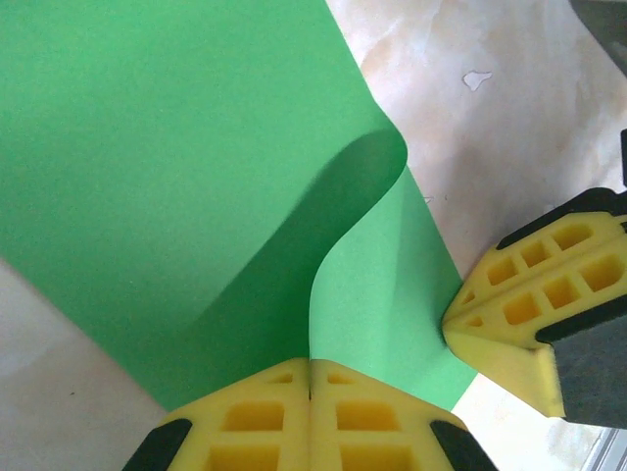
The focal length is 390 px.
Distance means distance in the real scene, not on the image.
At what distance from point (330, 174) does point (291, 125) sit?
18mm

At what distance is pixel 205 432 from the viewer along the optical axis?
0.061m

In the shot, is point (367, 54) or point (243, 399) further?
point (367, 54)

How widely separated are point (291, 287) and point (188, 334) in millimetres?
29

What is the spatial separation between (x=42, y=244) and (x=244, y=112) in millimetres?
53

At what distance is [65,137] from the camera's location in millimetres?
77

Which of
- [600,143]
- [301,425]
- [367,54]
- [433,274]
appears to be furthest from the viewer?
[600,143]

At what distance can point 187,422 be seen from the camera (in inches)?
2.52

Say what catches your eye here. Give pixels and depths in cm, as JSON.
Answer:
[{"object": "sheet", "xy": [186, 167], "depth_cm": 9.0}]

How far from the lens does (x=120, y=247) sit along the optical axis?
0.084 m

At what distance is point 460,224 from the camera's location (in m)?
0.141

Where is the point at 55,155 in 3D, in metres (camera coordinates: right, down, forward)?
(-0.050, -0.017, 0.076)

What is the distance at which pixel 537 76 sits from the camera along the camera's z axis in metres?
0.158

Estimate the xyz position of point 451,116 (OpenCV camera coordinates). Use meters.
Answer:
(0.050, -0.043, 0.134)

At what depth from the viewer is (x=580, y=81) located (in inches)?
6.94

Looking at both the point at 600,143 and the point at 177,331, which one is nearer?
the point at 177,331

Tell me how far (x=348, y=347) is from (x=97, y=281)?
71 mm

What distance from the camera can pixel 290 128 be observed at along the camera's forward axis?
10.2 centimetres
